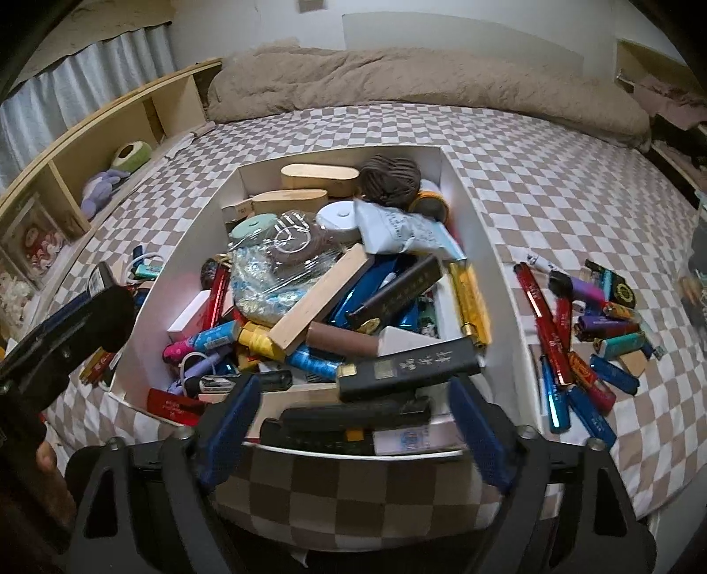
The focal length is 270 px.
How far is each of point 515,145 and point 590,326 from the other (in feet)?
1.80

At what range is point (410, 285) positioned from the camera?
184 millimetres

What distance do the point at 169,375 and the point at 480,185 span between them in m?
0.52

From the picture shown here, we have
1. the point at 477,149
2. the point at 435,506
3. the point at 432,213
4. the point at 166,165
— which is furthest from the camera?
the point at 166,165

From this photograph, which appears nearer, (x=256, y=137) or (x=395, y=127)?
(x=395, y=127)

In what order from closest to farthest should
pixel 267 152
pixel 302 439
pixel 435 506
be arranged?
pixel 302 439
pixel 435 506
pixel 267 152

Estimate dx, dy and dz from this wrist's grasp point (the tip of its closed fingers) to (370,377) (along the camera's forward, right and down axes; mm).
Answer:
(16, 7, 4)

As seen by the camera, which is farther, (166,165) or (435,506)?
(166,165)

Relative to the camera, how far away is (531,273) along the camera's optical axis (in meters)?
0.28

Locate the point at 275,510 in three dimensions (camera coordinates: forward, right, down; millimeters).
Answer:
(178, -70, 178)

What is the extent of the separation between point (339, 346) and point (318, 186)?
0.648 feet

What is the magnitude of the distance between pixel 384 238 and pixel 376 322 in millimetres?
68

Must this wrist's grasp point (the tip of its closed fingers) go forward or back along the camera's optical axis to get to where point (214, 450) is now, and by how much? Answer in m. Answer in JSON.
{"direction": "back", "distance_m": 0.066}

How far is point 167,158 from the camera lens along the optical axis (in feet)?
2.14

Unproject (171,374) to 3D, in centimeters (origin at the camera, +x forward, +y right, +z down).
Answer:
(19.5, -16.3, 6.2)

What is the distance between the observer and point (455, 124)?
1.990ft

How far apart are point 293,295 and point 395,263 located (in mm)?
81

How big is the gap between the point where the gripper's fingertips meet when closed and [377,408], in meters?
0.02

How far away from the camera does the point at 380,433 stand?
13.2 cm

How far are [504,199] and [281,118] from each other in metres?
0.79

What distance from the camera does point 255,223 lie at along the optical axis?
9.83 inches

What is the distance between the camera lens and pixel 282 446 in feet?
0.46

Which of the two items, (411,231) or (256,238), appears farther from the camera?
(256,238)

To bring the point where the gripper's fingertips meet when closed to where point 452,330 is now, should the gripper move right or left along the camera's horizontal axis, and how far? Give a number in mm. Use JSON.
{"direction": "right", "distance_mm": 66}

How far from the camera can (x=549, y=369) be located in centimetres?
20.8

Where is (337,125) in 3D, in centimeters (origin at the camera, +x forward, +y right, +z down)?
(64.4, -5.2, -50.0)

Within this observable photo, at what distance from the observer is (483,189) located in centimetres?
40.2
